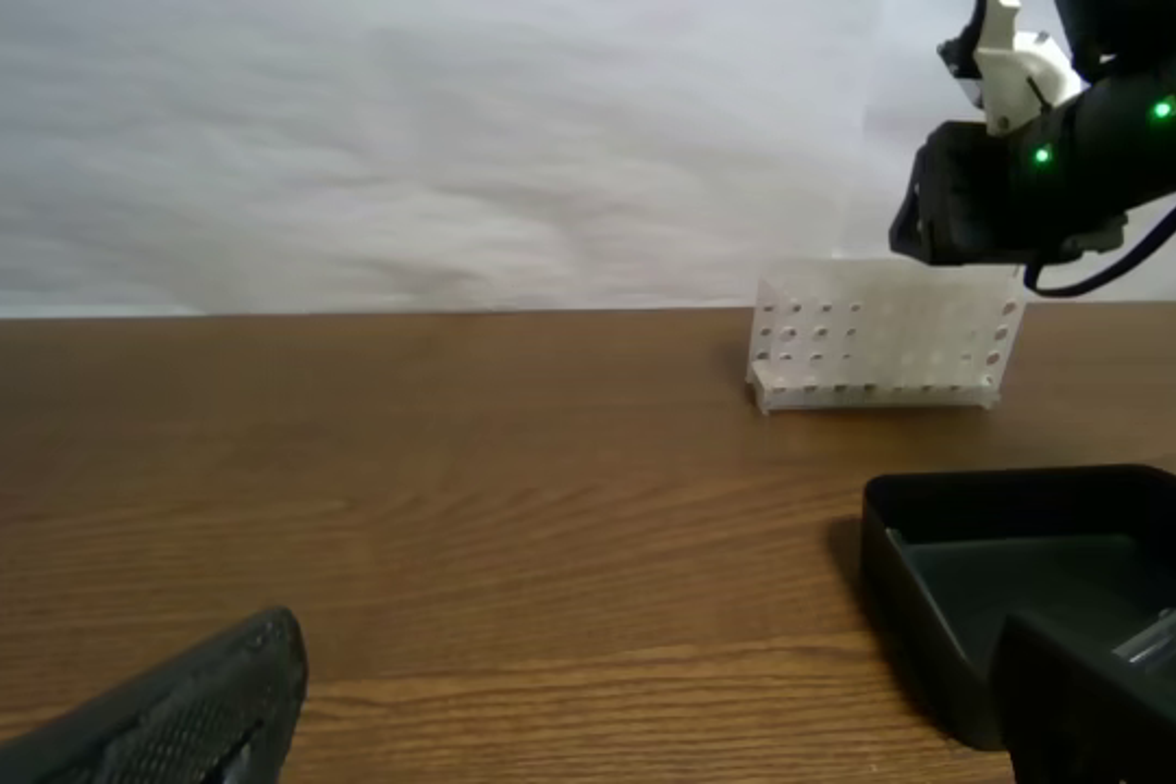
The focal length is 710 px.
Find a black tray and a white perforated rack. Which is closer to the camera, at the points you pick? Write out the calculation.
Black tray: pixel (1100, 545), depth ~ 38.8 cm
White perforated rack: pixel (883, 334), depth ~ 48.5 cm
Depths: 38.8 < 48.5
Closer to the camera: black tray
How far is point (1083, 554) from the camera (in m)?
0.380
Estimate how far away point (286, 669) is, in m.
0.095
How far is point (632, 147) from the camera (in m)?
0.576
